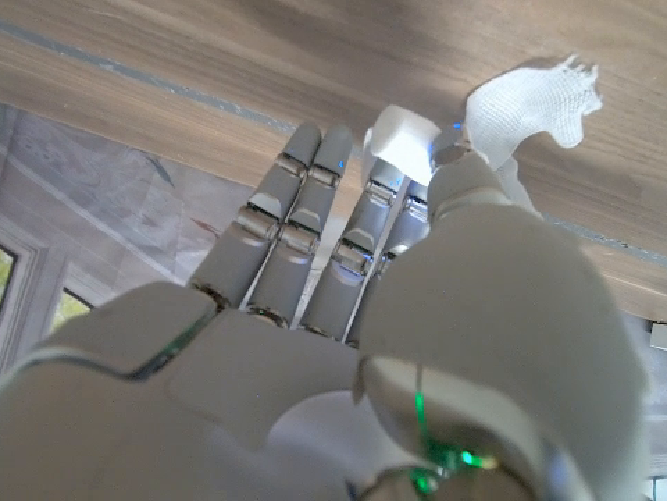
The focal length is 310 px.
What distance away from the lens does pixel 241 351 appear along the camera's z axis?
0.063 meters

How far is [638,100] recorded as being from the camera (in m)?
0.151

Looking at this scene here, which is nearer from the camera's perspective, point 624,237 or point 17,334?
point 624,237

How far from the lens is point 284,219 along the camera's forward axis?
117 millimetres

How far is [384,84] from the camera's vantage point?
7.58 inches

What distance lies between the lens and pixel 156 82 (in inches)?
10.81

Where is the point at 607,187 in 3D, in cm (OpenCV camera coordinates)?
(19.9, -4.2, 22.7)

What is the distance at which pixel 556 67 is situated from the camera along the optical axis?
0.147 metres

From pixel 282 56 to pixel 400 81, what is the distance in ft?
0.243

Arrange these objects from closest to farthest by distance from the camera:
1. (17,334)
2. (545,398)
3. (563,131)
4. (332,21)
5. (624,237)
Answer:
(545,398) → (332,21) → (563,131) → (624,237) → (17,334)

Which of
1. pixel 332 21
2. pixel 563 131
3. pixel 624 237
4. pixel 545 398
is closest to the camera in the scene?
pixel 545 398

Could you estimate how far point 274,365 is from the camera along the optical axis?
0.063m

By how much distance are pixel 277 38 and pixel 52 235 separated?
51.5 cm

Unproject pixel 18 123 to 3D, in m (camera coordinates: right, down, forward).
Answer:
(-0.491, -0.182, 0.485)

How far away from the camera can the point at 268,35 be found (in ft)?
0.593

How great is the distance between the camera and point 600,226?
0.288 m

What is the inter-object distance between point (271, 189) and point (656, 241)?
36.1 cm

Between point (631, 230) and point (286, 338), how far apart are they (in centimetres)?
34.9

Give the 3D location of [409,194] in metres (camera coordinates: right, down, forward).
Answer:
(0.033, -0.022, 0.135)

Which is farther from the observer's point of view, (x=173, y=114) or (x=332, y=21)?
(x=173, y=114)

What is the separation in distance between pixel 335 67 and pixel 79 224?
501mm

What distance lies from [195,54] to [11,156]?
0.487 metres

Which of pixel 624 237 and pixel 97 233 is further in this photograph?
pixel 97 233
